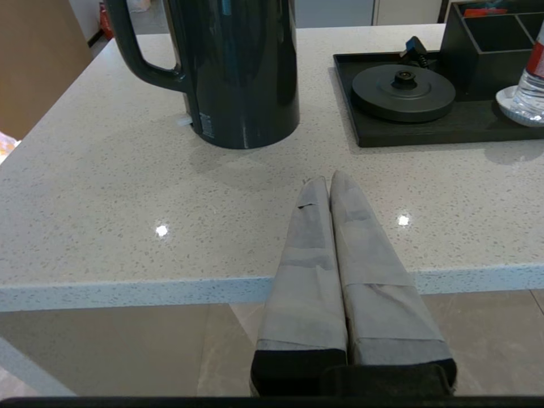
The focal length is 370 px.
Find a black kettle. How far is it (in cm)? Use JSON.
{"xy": [232, 74], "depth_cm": 39.0}
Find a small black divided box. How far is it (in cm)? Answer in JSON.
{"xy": [491, 27], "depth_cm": 52.9}
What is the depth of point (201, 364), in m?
1.13
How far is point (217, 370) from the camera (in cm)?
113.5
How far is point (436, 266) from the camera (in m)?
0.32
